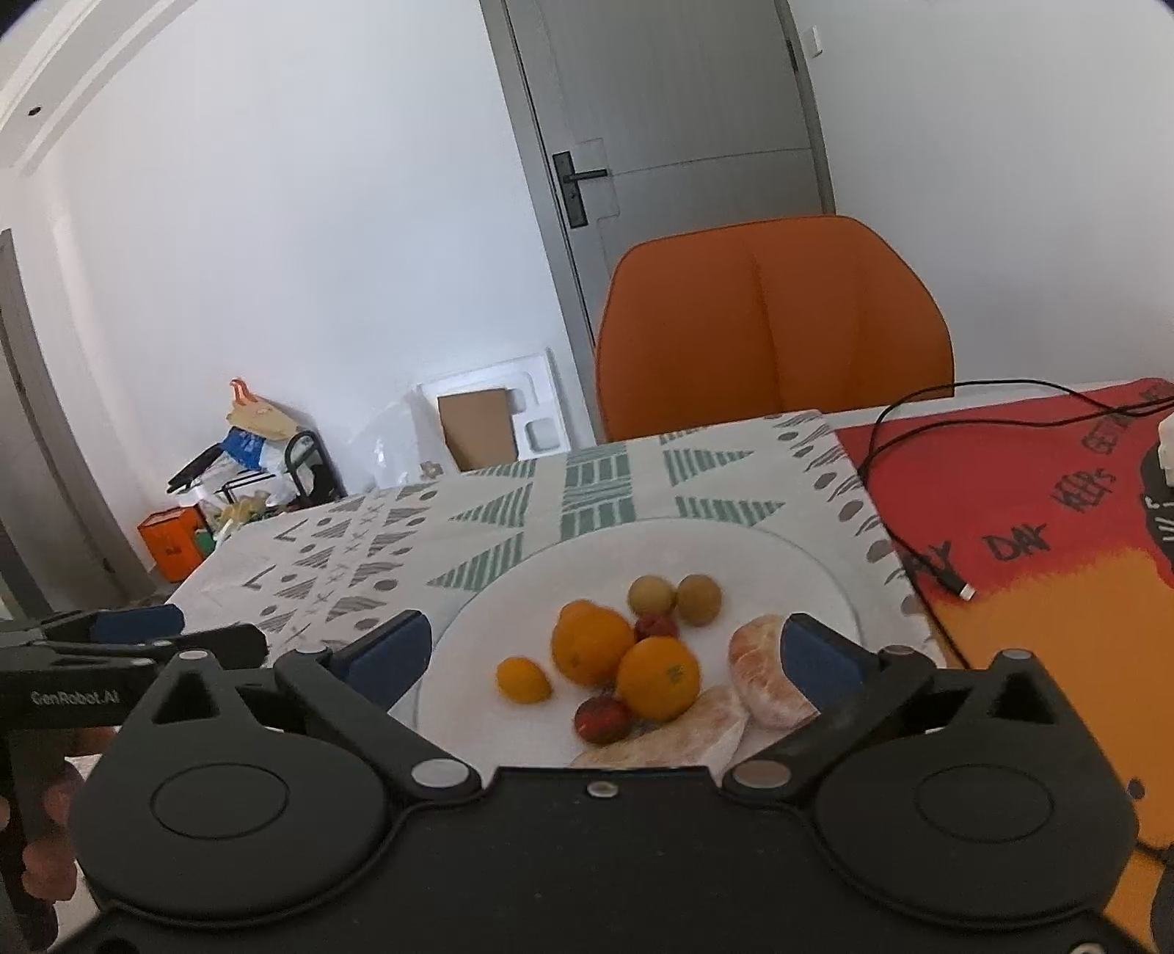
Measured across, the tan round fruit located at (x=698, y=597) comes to 2.4 centimeters.
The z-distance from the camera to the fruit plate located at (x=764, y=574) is 27.0 centimeters.
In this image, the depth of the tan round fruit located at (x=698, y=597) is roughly 27.4 centimeters.
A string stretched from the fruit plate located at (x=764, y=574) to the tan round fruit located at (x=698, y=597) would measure 3.6 centimeters.
